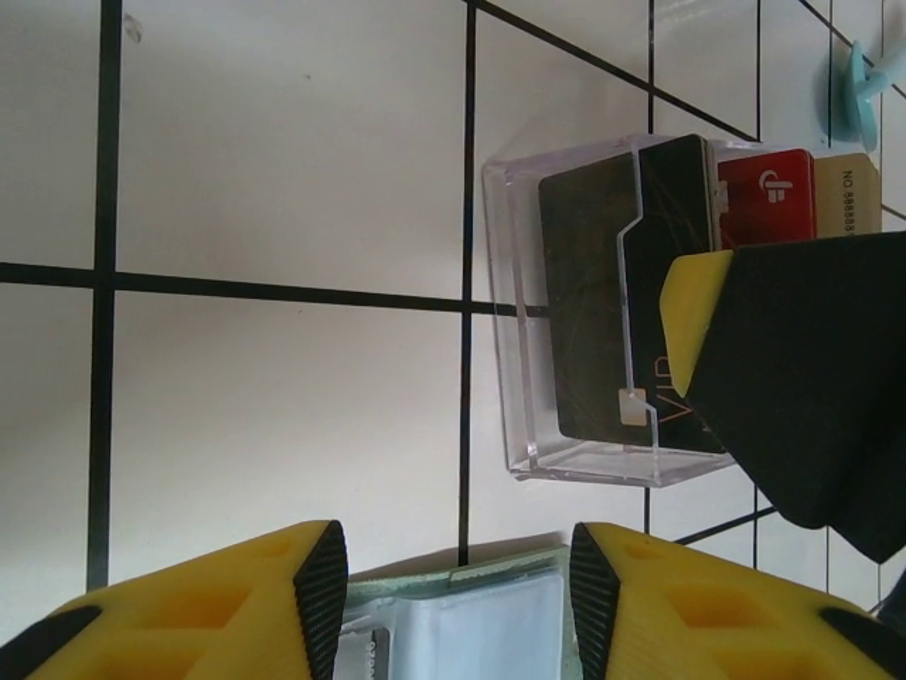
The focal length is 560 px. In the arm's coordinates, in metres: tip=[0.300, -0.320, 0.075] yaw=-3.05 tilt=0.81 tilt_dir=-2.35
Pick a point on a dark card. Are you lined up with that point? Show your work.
Dark card: at (602, 298)
Where the gripper would land, going straight down: (297, 480)
Error right in the picture ≈ 0.089 m
Error up in the picture ≈ 0.051 m
Picture right, in the arm's axes = (cos(yaw), sin(yaw)) = (cos(-3.05), sin(-3.05)) = (-0.996, -0.091)
Picture up, in the arm's axes = (-sin(yaw), cos(yaw)) = (0.091, -0.996)
Move = error right × picture right + error up × picture up = 0.089 × (-0.996, -0.091) + 0.051 × (0.091, -0.996) = (-0.084, -0.059) m
Goal = tip + move = (0.300, -0.320) + (-0.084, -0.059) = (0.216, -0.379) m
Length of the move = √((-0.084)² + (-0.059)²) = 0.103 m
Lined up (within 0.02 m)? 0.103 ≥ 0.02, so no
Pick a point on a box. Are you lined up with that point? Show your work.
Box: at (510, 312)
Where the gripper would land, going straight down: (297, 480)
Error right in the picture ≈ 0.075 m
Error up in the picture ≈ 0.047 m
Picture right, in the arm's axes = (cos(yaw), sin(yaw)) = (cos(-3.05), sin(-3.05)) = (-0.996, -0.091)
Picture up, in the arm's axes = (-sin(yaw), cos(yaw)) = (0.091, -0.996)
Move = error right × picture right + error up × picture up = 0.075 × (-0.996, -0.091) + 0.047 × (0.091, -0.996) = (-0.070, -0.054) m
Goal = tip + move = (0.300, -0.320) + (-0.070, -0.054) = (0.230, -0.374) m
Length of the move = √((-0.070)² + (-0.054)²) = 0.088 m
Lined up (within 0.02 m)? 0.088 ≥ 0.02, so no
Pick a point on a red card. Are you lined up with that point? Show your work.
Red card: at (765, 196)
Where the gripper would land, going straight down: (297, 480)
Error right in the picture ≈ 0.148 m
Error up in the picture ≈ 0.090 m
Picture right, in the arm's axes = (cos(yaw), sin(yaw)) = (cos(-3.05), sin(-3.05)) = (-0.996, -0.091)
Picture up, in the arm's axes = (-sin(yaw), cos(yaw)) = (0.091, -0.996)
Move = error right × picture right + error up × picture up = 0.148 × (-0.996, -0.091) + 0.090 × (0.091, -0.996) = (-0.139, -0.103) m
Goal = tip + move = (0.300, -0.320) + (-0.139, -0.103) = (0.161, -0.423) m
Length of the move = √((-0.139)² + (-0.103)²) = 0.173 m
Lined up (within 0.02 m)? 0.173 ≥ 0.02, so no
